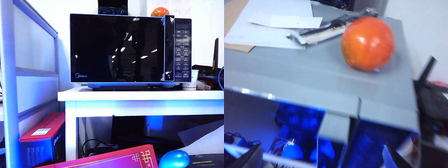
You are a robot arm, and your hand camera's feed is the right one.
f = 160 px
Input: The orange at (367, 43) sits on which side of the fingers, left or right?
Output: right
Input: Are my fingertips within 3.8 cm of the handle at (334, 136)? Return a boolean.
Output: False
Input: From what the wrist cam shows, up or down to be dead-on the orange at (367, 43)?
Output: up
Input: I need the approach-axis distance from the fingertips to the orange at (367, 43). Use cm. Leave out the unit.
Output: 13.7
